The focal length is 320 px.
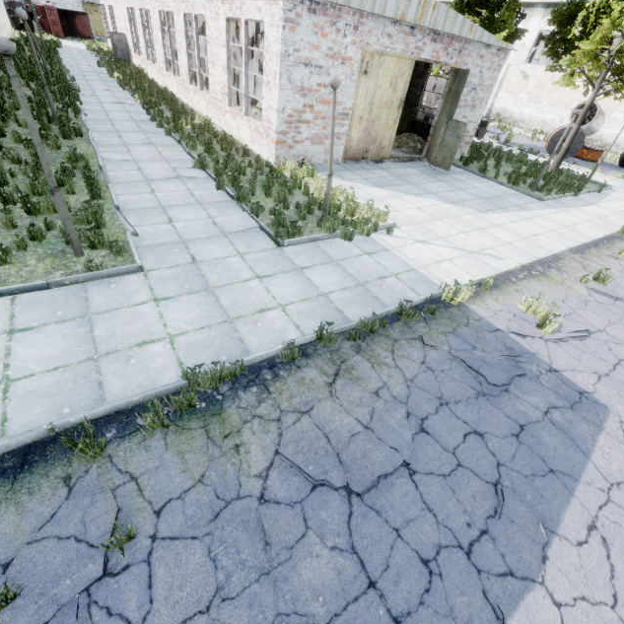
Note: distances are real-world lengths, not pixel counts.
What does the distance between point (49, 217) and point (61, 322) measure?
3.95 metres

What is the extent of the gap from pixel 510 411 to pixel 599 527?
1551 millimetres

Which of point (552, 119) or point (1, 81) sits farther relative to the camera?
point (552, 119)

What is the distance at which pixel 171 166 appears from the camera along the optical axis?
11010mm

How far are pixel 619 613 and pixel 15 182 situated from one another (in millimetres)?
13776

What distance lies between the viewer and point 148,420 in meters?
3.70

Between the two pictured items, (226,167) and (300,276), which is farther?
(226,167)

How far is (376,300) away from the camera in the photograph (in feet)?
21.6

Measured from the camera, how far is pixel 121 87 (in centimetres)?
2125

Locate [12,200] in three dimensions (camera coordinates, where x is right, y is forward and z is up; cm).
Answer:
(-707, 746, 263)

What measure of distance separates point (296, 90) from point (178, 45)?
12827 mm

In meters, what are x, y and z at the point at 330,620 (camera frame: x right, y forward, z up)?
(0.17, 2.80, -2.73)

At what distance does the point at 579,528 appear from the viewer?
12.0 feet

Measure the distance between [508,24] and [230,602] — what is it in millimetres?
29674

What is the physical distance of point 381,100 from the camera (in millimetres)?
13437

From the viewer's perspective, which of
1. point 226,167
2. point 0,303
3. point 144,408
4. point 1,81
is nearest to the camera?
point 144,408

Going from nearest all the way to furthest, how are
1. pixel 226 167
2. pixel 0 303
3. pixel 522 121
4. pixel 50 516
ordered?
1. pixel 50 516
2. pixel 0 303
3. pixel 226 167
4. pixel 522 121

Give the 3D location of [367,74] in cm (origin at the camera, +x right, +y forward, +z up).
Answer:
(219, 1244, 939)

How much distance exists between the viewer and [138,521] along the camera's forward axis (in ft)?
10.4

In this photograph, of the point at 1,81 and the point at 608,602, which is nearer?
the point at 608,602

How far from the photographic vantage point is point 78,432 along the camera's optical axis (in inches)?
147

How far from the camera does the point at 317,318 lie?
5.87 m

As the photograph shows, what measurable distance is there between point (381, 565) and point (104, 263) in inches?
264
